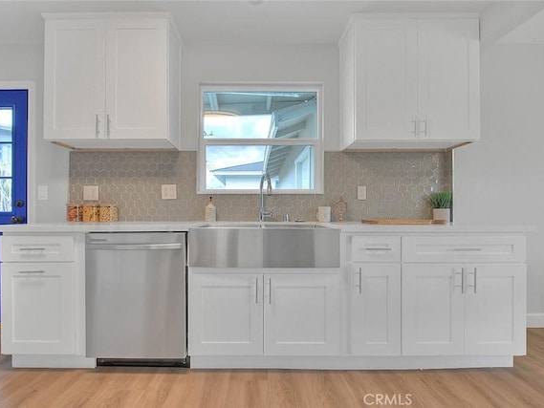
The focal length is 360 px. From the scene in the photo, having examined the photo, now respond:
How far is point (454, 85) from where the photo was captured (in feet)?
8.20

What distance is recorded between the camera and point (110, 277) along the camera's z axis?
2.15m

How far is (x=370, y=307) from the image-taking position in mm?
2180

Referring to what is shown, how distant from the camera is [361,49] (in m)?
2.49

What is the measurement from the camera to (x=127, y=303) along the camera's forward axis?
2.14m

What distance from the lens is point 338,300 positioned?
85.5 inches

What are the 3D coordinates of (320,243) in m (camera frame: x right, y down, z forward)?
(0.29, 0.23, 2.14)

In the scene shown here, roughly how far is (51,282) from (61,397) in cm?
65

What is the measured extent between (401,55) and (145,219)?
2.24 meters

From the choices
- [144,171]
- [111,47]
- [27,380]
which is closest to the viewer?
[27,380]

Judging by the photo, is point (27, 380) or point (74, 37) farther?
point (74, 37)

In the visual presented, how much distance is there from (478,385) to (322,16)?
2514 millimetres

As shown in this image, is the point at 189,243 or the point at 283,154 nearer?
the point at 189,243

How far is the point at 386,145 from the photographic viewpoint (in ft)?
9.10

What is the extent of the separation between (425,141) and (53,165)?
289cm

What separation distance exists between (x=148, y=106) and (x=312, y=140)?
1.28 meters

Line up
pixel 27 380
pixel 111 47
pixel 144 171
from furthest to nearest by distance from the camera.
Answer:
pixel 144 171 → pixel 111 47 → pixel 27 380

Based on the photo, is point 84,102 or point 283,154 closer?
point 84,102

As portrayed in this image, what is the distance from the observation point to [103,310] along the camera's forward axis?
2.14m

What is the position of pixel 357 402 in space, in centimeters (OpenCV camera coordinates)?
(43, 101, 184)

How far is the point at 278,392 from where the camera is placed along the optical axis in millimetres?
1936

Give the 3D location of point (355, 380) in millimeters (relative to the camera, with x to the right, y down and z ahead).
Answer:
(477, 1017, 2085)

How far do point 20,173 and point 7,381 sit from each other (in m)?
1.62
